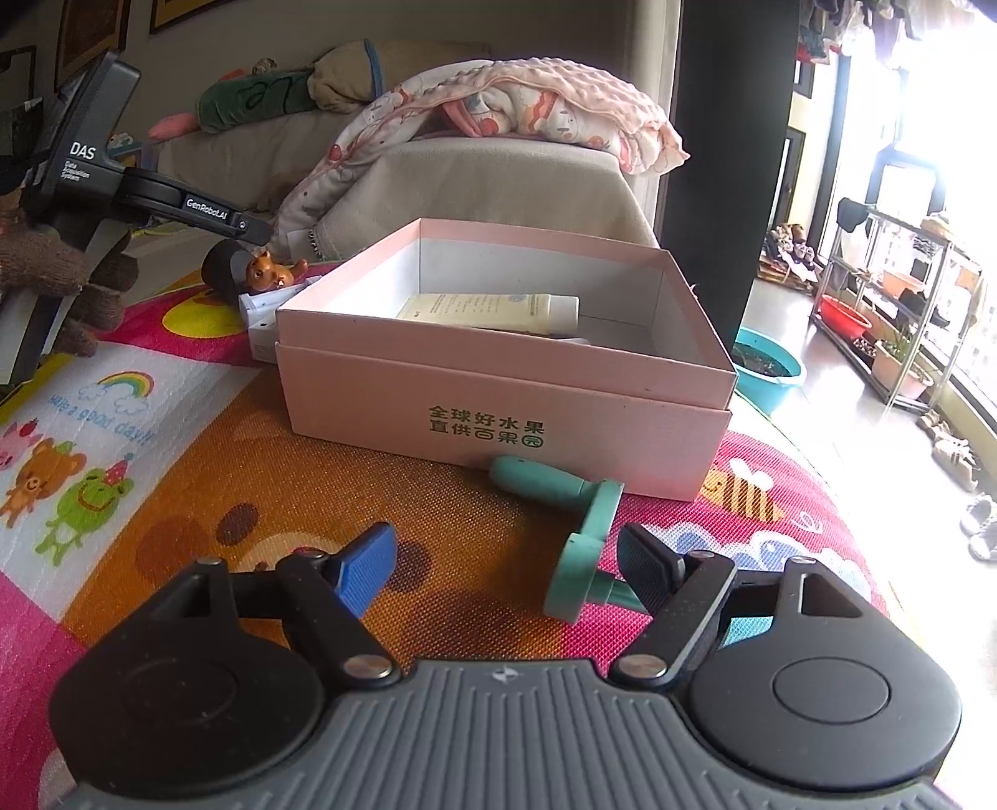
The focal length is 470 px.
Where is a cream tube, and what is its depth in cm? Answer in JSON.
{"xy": [534, 313], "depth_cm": 31.3}
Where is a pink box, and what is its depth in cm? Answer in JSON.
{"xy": [631, 409], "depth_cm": 18.0}
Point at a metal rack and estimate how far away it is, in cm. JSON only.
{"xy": [842, 344], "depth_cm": 187.9}
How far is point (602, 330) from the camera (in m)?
0.34
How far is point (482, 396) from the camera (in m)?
0.19
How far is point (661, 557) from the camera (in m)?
0.10
